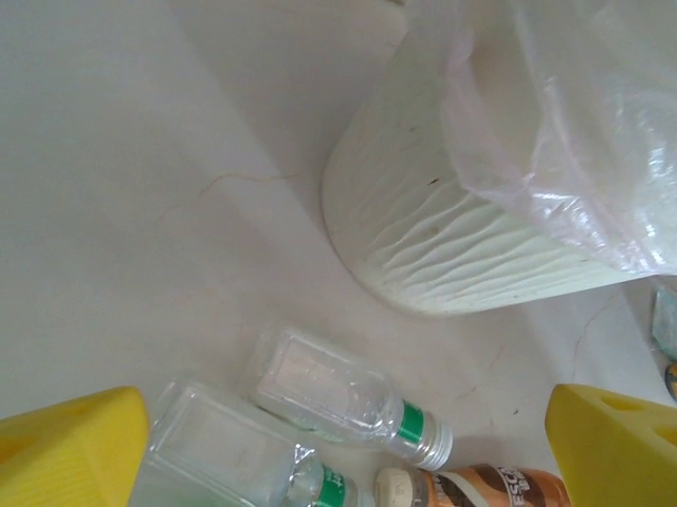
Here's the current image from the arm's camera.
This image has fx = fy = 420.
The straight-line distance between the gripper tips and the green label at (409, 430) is 9.1in.
